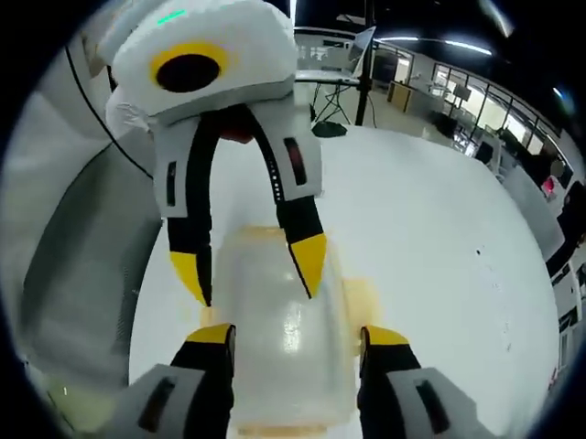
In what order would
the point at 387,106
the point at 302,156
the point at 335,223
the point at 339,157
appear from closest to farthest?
the point at 302,156, the point at 335,223, the point at 339,157, the point at 387,106

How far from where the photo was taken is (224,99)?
2.80 inches

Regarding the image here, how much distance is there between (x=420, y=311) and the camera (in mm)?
197

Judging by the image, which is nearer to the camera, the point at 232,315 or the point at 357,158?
the point at 232,315

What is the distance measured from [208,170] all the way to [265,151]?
42mm

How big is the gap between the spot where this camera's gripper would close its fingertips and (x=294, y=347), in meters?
0.09

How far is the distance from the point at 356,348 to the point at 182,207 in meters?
0.21

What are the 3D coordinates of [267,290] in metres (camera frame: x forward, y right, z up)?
(0.221, -0.031, -0.068)

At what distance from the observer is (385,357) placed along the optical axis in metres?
0.07

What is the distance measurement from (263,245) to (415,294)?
219 millimetres

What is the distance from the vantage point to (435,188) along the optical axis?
355mm

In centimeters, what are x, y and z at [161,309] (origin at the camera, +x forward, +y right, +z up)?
(19.6, -17.4, -10.1)

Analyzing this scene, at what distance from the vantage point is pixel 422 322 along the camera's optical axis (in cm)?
18.8

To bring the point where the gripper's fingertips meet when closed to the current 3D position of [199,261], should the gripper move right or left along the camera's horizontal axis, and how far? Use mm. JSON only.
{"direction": "left", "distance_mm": 71}

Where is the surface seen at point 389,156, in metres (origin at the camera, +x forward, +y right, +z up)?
(0.422, 0.244, 0.196)

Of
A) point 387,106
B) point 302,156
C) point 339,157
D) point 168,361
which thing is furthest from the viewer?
point 387,106

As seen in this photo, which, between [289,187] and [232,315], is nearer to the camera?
[289,187]

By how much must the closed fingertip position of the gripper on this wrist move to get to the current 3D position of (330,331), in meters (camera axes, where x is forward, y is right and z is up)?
(0.063, 0.028, -0.053)

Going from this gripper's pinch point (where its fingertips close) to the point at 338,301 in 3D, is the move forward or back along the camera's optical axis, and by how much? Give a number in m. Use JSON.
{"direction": "forward", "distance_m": 0.085}

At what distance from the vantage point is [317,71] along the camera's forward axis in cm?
62.3

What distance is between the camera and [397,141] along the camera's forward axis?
1.630ft

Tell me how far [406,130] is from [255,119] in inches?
144.98

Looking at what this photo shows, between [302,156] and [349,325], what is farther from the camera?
[349,325]

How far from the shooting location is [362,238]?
0.27 meters

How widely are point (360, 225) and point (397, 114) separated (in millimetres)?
4475

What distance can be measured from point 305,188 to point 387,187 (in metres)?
0.31

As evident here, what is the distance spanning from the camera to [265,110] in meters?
0.09
